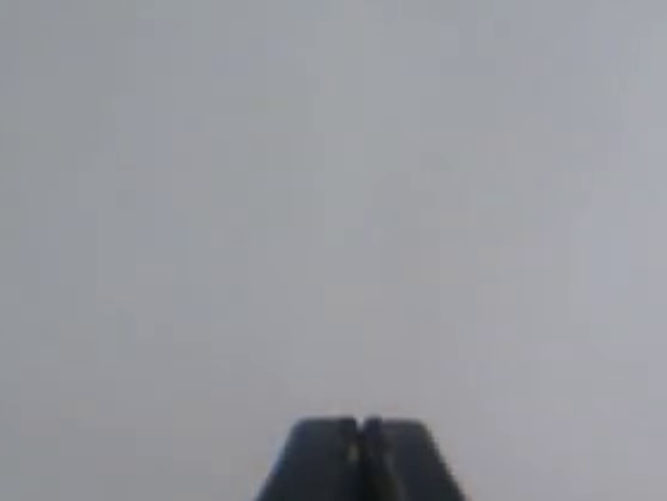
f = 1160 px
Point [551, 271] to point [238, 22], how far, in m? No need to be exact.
About 0.22 meters
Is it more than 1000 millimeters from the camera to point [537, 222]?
No
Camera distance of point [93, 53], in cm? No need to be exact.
About 63 centimeters
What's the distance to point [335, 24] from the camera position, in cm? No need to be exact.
About 62 centimeters
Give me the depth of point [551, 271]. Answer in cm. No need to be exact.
About 64 centimeters
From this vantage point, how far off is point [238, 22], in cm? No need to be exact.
About 62 centimeters
